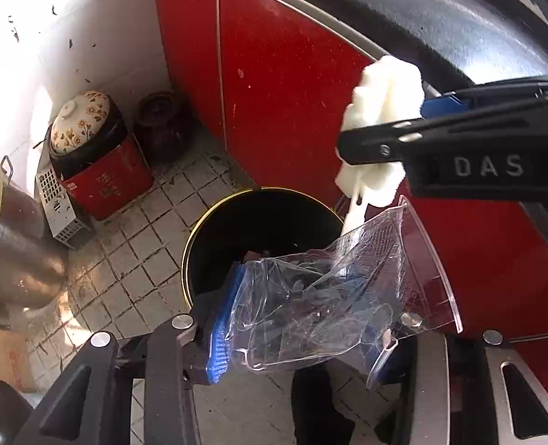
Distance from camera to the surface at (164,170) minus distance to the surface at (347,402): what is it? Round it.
Around 0.24 metres deeper.
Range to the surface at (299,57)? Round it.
It's roughly 0.34 metres from the lens.
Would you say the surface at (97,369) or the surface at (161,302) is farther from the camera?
That would be the surface at (161,302).
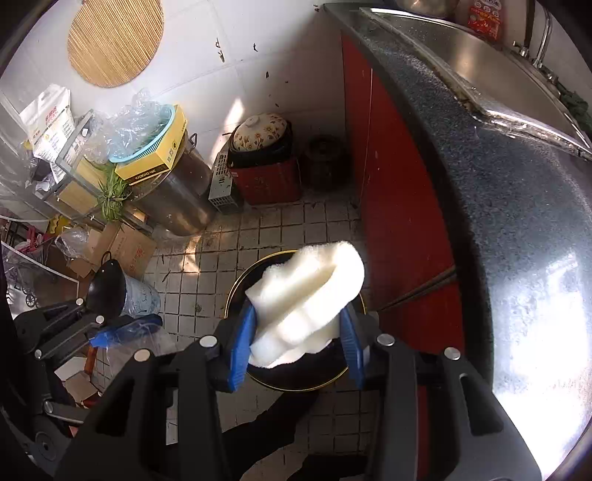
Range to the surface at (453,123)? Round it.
It's roughly 0.13 metres from the lens.
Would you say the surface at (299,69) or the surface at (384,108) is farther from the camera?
That would be the surface at (299,69).
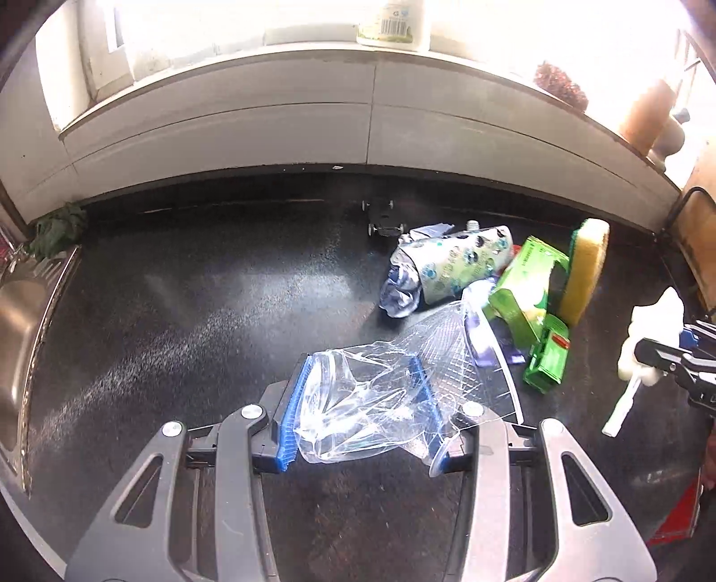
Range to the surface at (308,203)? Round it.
It's roughly 0.30 metres from the lens.
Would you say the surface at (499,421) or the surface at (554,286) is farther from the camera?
That would be the surface at (554,286).
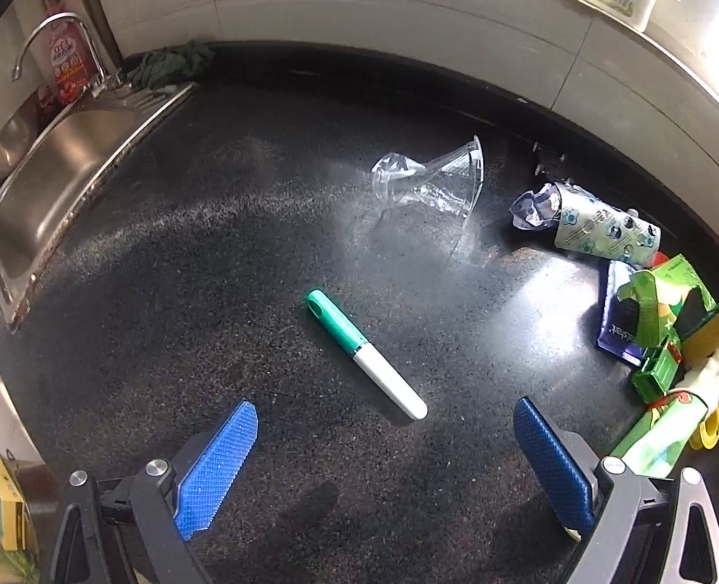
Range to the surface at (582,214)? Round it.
It's roughly 0.20 metres from the lens.
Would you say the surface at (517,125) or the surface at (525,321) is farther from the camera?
That would be the surface at (517,125).
